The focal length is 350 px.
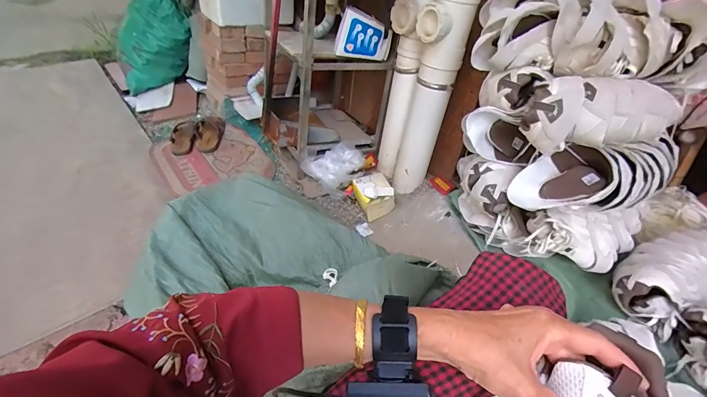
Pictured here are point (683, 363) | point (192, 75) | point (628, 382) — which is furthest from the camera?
point (192, 75)

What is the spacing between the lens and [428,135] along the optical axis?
1.13m

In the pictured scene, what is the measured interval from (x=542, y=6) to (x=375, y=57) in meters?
0.59

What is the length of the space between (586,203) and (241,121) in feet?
4.39

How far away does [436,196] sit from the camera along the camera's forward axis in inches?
46.59

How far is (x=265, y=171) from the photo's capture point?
134.5cm

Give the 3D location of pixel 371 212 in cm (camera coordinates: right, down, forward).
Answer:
(5.8, 4.8, 114.7)

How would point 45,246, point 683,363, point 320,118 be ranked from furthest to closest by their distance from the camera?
point 320,118 > point 45,246 > point 683,363

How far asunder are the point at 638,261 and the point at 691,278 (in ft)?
0.31

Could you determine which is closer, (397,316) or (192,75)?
(397,316)

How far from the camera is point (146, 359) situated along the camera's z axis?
0.732 feet

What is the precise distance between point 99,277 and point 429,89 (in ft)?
3.68

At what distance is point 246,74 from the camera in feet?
4.98

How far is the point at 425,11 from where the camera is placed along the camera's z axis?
0.91m

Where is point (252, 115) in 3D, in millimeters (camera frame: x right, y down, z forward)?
(-442, -363, 1532)

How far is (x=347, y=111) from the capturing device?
1.70 metres

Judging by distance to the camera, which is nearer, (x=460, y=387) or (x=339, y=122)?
(x=460, y=387)

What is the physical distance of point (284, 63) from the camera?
152.4 centimetres

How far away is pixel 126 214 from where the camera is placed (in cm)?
108.6

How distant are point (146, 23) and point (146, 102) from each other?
362 mm

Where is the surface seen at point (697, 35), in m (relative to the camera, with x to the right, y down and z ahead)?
(0.650, -0.308, 0.662)

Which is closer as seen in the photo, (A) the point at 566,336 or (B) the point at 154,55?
(A) the point at 566,336

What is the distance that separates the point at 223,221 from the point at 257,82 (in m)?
0.81
